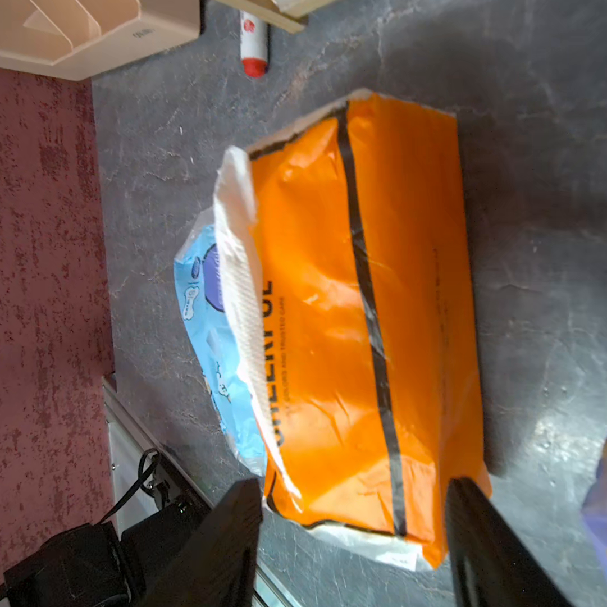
If a tool sweeps the light blue pack @ (198, 283) leftward in the camera image, does the light blue pack @ (198, 283) get closer to the orange pack @ (340, 220)? -> No.
An arrow in the image starts at the light blue pack @ (198, 283) and ends at the orange pack @ (340, 220). Ignoring vertical movement, which way does it point, right or left? -> Right.
